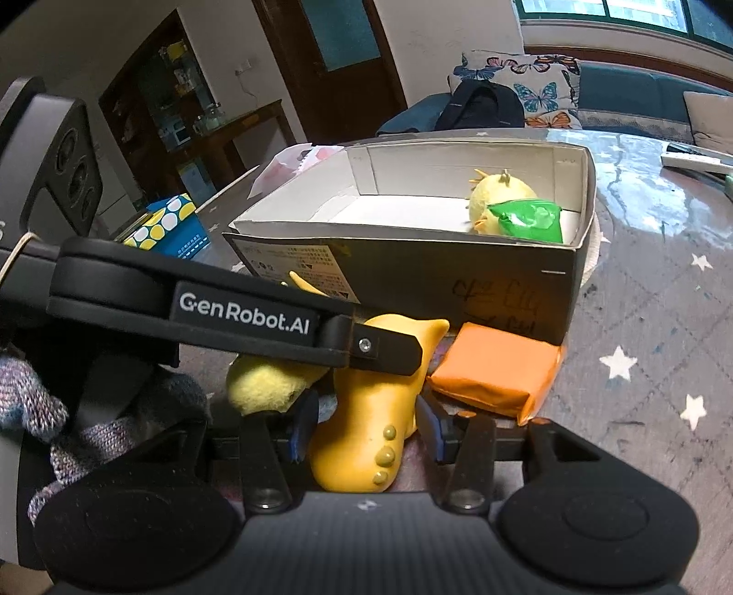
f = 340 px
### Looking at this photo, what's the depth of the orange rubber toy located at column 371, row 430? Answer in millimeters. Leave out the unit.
127

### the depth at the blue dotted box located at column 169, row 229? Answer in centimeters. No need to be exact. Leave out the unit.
42

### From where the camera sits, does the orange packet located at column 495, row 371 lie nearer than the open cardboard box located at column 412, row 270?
Yes

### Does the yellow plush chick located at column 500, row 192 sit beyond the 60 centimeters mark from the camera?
No

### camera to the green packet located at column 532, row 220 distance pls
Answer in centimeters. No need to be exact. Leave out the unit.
20

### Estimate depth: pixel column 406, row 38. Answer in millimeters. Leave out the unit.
1533

